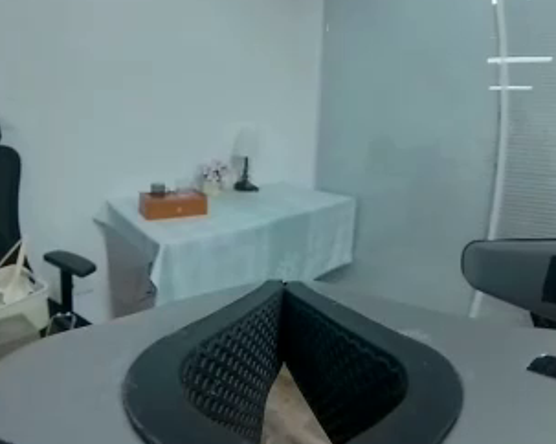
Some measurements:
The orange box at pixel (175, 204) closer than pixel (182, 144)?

yes

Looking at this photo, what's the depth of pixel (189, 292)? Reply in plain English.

The image puts pixel (189, 292) at a depth of 89.4 centimeters.

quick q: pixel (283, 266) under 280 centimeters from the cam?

yes

